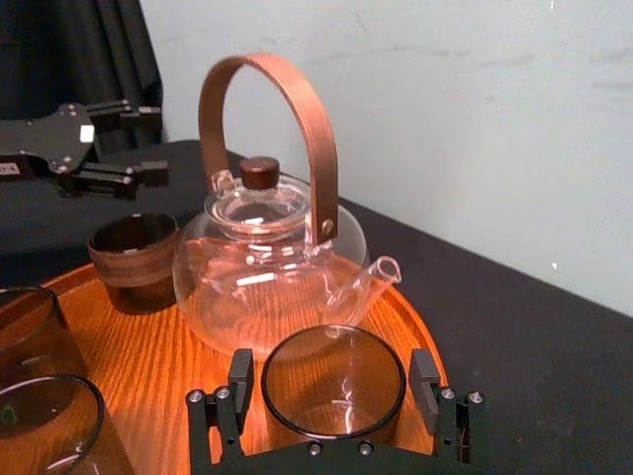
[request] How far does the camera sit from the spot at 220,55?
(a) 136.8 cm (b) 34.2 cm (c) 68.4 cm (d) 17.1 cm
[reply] c
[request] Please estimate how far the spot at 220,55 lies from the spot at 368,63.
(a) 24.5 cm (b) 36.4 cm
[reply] b
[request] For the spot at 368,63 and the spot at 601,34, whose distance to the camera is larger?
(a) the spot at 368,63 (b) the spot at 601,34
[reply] a
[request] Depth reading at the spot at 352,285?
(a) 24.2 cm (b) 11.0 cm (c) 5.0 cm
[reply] a
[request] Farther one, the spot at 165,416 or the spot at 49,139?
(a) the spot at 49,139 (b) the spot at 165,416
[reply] a
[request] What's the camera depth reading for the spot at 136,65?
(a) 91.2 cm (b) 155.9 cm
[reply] a
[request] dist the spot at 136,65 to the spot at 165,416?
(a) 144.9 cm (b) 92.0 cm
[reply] b
